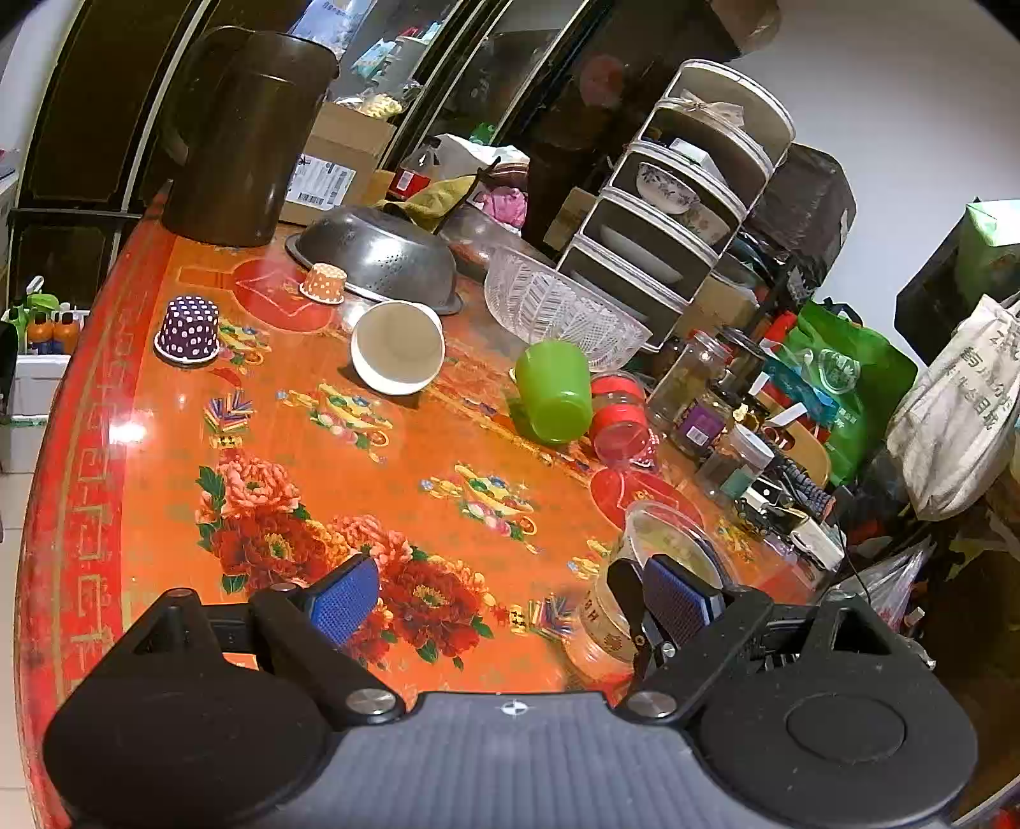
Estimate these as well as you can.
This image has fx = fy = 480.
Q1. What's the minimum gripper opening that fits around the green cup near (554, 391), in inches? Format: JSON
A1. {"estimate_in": 2.5}

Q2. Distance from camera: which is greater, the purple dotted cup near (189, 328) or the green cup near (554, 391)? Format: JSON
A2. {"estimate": "green cup"}

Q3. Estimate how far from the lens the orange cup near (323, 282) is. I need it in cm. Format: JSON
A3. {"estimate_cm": 41.4}

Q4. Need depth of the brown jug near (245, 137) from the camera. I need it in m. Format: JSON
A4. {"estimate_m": 0.367}

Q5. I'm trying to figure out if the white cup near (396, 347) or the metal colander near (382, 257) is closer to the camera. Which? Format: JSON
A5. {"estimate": "white cup"}

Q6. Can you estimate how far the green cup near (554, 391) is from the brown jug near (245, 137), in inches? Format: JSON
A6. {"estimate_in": 17.0}

